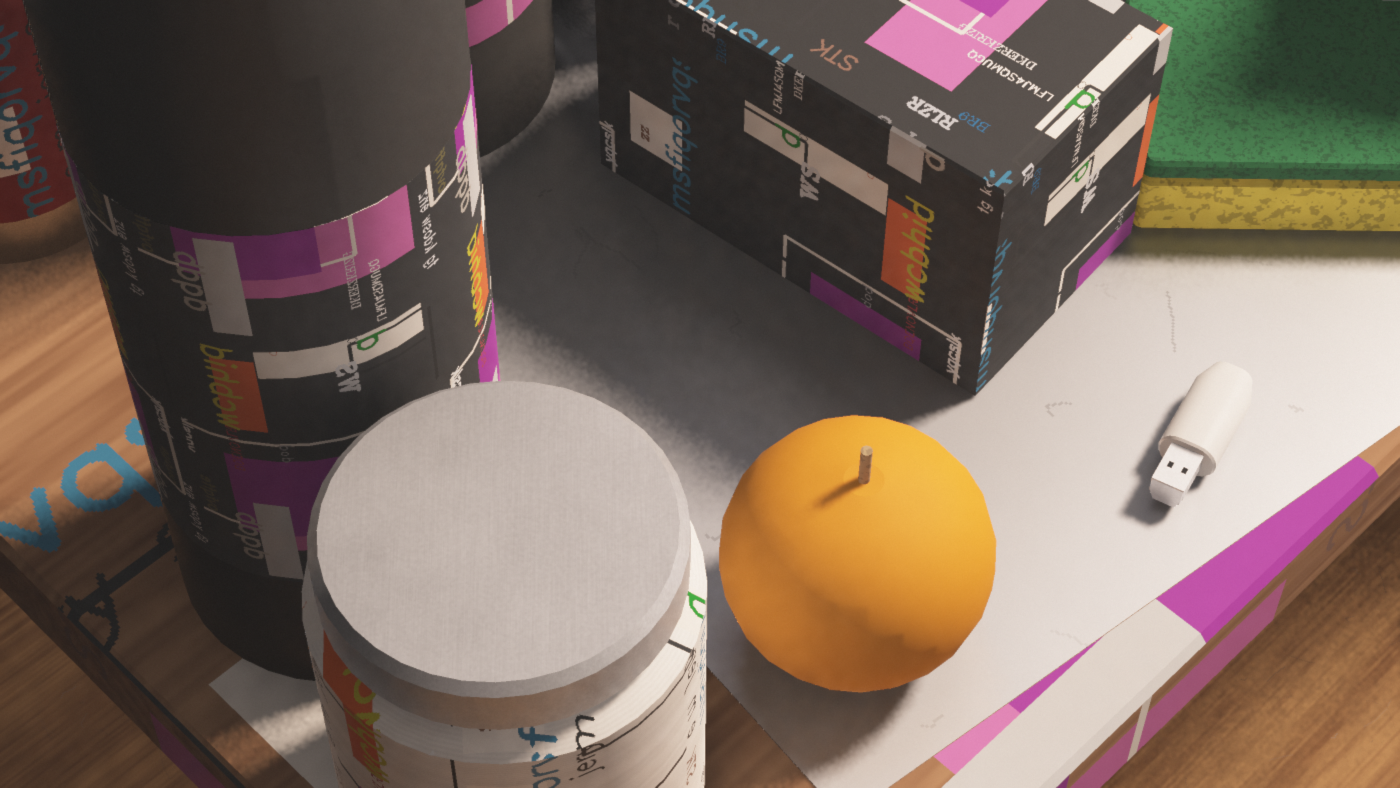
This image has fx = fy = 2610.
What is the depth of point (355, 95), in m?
0.44
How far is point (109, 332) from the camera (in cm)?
63.4
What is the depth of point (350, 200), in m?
0.46
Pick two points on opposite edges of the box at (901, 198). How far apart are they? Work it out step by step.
Real size ≈ 11.9 cm
Edge pixels: (657, 198), (1137, 198)
Size in pixels = 1137 - 657 = 480 px
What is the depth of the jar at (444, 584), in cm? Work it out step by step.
Real size ≈ 7.5 cm
Edge pixels: (303, 584), (706, 584)
Size in pixels = 706 - 303 = 403 px
Distance from the camera = focal length × real size / size in pixels = 2610 × 7.5 / 403 = 48.6 cm
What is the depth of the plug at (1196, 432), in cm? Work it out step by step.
Real size ≈ 1.4 cm
Edge pixels: (1172, 419), (1225, 449)
Size in pixels = √((1225 - 1172)² + (449 - 419)²) = 61 px
Distance from the camera = focal length × real size / size in pixels = 2610 × 1.4 / 61 = 59.9 cm
